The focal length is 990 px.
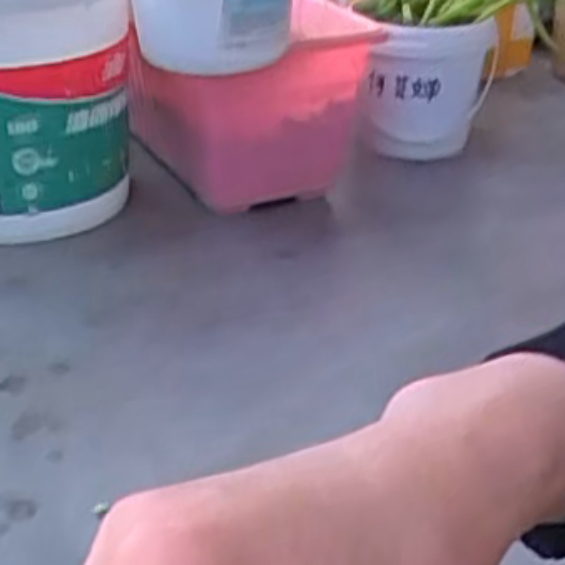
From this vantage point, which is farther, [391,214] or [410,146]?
[410,146]

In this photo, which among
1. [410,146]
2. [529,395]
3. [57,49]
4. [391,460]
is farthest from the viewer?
[410,146]

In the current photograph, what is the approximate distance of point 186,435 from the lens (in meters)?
0.719

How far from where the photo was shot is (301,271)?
88.4 centimetres

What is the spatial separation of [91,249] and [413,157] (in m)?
0.403

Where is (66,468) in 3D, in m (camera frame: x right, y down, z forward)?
(-0.146, 0.126, 0.658)

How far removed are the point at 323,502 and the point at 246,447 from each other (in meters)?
0.540

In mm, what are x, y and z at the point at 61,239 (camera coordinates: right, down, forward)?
(-209, -40, 928)

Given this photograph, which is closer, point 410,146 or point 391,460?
point 391,460

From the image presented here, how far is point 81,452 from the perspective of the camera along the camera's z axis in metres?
0.680

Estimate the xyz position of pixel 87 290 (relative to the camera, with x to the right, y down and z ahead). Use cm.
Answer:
(-17.0, 0.7, 85.9)

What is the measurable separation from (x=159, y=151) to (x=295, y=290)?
0.279 meters

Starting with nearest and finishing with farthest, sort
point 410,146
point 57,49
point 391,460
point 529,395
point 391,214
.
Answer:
point 391,460 → point 529,395 → point 57,49 → point 391,214 → point 410,146

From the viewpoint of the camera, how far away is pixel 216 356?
2.551 ft

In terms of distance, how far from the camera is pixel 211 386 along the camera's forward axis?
0.754 metres

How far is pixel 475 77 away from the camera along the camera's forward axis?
1140 millimetres

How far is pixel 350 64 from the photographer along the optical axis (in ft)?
3.151

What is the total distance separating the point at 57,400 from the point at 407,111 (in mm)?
575

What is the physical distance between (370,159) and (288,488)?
36.40 inches

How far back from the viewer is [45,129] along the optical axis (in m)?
0.863

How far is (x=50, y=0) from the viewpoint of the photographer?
82.1cm

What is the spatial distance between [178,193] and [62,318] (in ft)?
0.844
